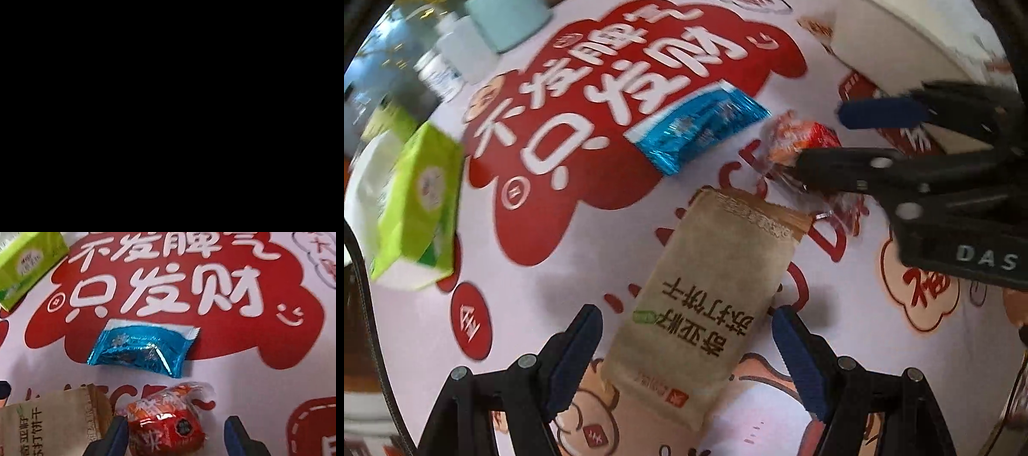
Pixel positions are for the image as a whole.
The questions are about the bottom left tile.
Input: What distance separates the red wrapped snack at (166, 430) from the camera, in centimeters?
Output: approx. 11.7 cm
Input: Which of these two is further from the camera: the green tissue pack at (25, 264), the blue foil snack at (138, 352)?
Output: the green tissue pack
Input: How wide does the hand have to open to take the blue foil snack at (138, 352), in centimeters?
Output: approx. 3.6 cm
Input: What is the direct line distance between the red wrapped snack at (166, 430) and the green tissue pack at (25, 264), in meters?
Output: approx. 0.285 m
